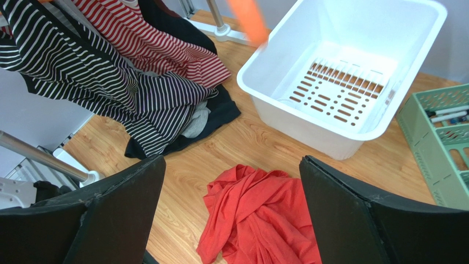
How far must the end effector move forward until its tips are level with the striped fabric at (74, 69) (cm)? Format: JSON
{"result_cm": 27.9}
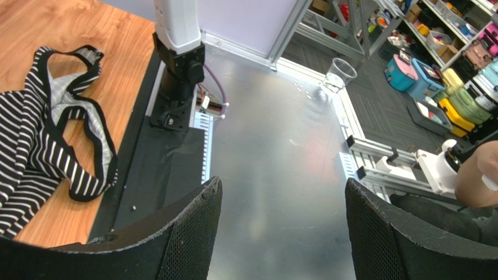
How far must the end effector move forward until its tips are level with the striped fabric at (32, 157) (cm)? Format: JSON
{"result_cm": 14.8}
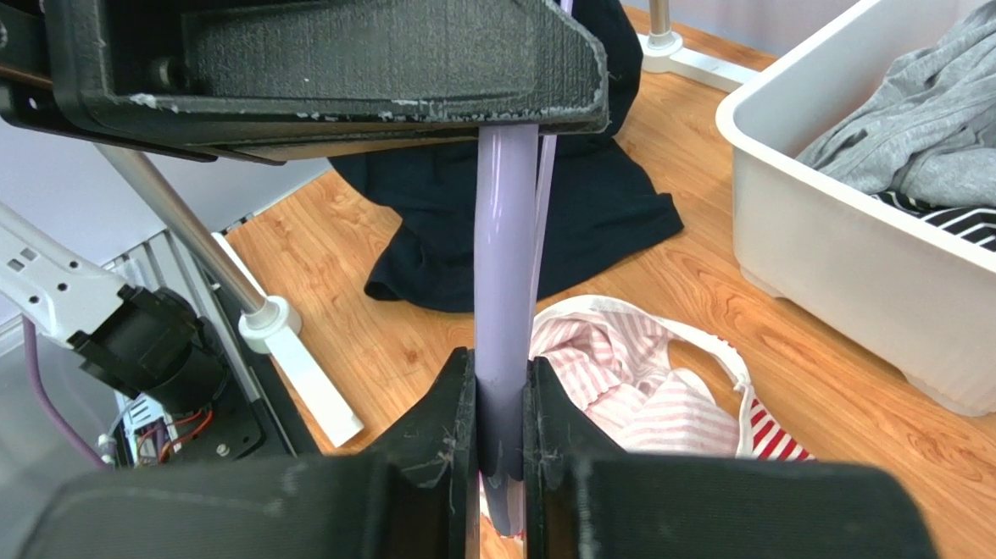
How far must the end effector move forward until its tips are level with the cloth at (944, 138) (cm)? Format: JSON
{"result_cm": 22.8}
